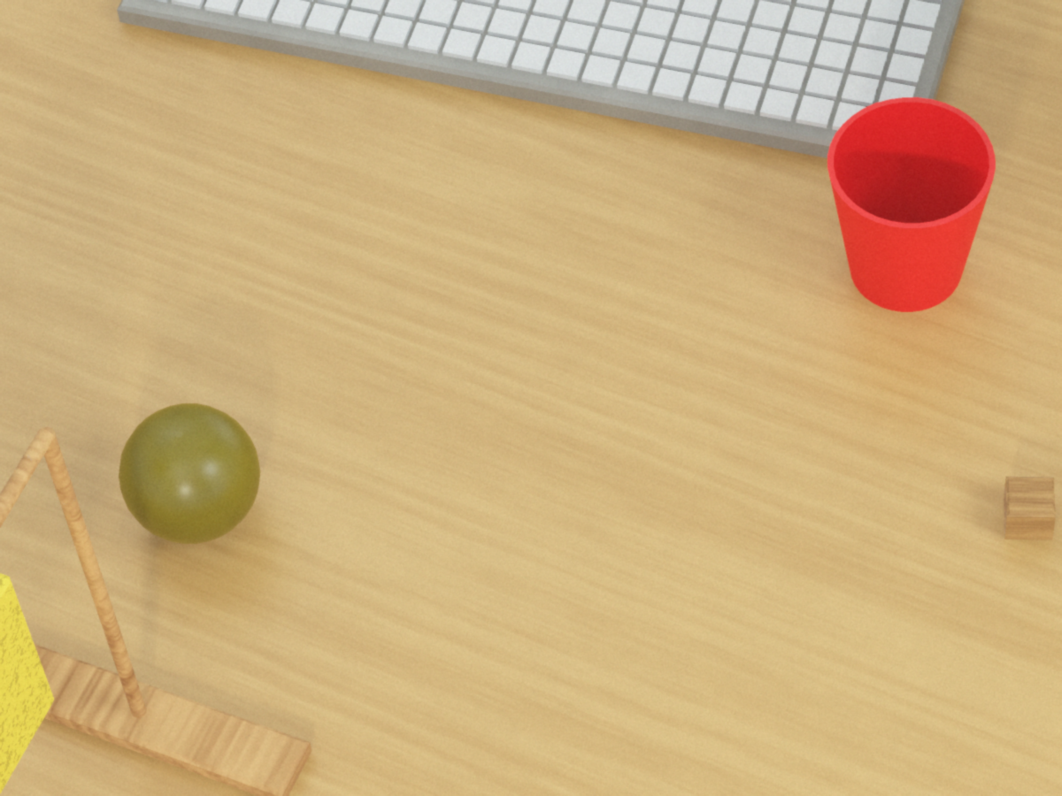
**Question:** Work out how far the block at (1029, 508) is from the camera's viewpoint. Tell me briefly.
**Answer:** I'd say 1.52 metres.

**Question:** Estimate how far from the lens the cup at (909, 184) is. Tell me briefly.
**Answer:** 1.63 metres or so.

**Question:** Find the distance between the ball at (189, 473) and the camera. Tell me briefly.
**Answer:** 1.52 metres or so.

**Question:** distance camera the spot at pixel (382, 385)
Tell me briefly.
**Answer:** I'd say 1.61 metres.

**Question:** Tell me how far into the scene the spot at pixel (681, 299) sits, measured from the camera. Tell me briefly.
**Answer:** 1.63 metres from the camera.

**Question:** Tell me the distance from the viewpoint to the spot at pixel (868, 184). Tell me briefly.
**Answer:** That's 1.62 metres.

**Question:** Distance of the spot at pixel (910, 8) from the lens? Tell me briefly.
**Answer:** 1.71 metres from the camera.

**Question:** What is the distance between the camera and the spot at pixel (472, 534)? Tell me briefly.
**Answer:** Maybe 1.56 metres.

